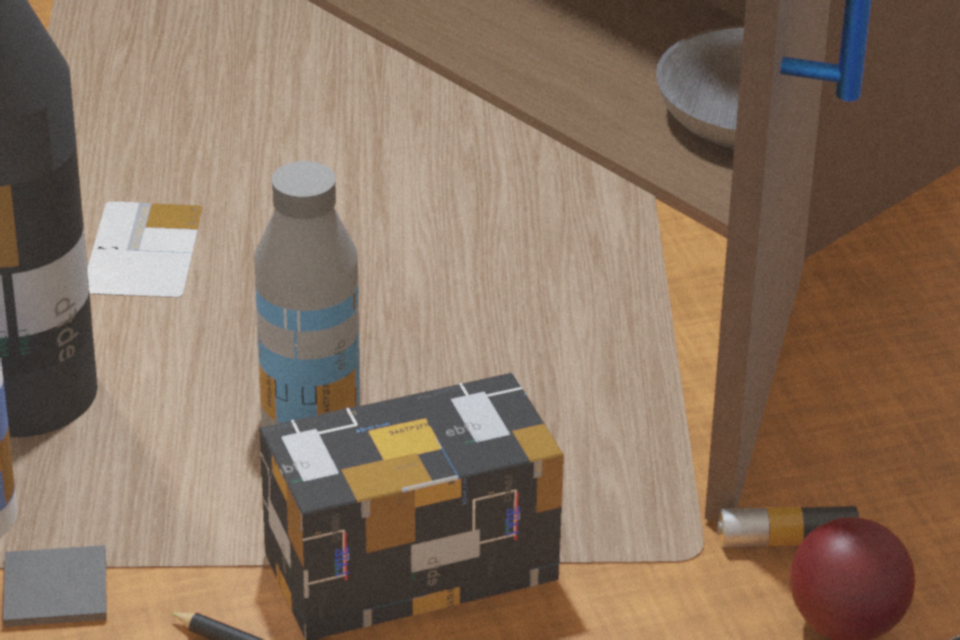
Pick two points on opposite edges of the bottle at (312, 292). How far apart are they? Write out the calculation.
Physical span: about 4.9 cm
Endpoints: (255, 294), (358, 291)
Span in the image = sqrt((358 - 255)^2 + (294 - 291)^2) = 103 px
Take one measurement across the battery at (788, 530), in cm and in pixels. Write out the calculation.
Physical span: about 1.8 cm
Endpoints: (788, 507), (789, 545)
Span in the image = sqrt((789 - 788)^2 + (545 - 507)^2) = 38 px
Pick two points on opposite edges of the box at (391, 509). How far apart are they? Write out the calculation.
Physical span: about 14.6 cm
Endpoints: (264, 538), (562, 472)
Span in the image = sqrt((562 - 264)^2 + (538 - 472)^2) = 305 px
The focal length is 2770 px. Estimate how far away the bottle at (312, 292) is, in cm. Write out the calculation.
Depth = focal length * physical span / span in the image = 2770 * 4.9 / 103 = 131.8 cm
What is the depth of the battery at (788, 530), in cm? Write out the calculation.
Depth = focal length * physical span / span in the image = 2770 * 1.8 / 38 = 131.2 cm
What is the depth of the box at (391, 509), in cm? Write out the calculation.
Depth = focal length * physical span / span in the image = 2770 * 14.6 / 305 = 132.6 cm
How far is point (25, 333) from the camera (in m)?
1.342
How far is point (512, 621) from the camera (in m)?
1.278
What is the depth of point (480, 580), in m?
1.280
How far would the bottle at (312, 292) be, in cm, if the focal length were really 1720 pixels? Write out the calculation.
Depth = focal length * physical span / span in the image = 1720 * 4.9 / 103 = 81.8 cm
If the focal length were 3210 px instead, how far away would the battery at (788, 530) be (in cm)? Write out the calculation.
Depth = focal length * physical span / span in the image = 3210 * 1.8 / 38 = 152.1 cm
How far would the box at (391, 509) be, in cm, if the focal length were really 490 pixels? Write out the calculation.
Depth = focal length * physical span / span in the image = 490 * 14.6 / 305 = 23.5 cm
